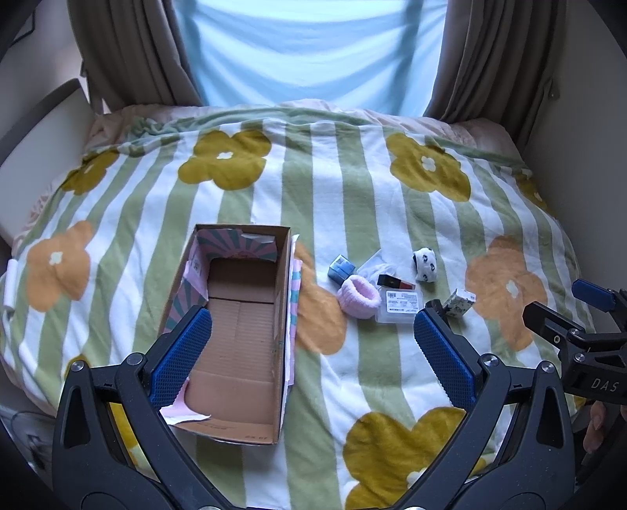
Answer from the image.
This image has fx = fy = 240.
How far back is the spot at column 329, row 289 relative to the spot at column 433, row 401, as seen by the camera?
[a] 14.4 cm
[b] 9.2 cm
[a] 14.4 cm
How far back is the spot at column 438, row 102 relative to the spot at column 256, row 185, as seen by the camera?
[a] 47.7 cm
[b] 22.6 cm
[b] 22.6 cm
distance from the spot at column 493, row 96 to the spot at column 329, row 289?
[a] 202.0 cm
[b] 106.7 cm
[b] 106.7 cm
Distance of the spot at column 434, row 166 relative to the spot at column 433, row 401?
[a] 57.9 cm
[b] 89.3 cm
[a] 57.9 cm
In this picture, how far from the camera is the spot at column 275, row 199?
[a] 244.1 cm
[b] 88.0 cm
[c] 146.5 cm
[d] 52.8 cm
[d] 52.8 cm
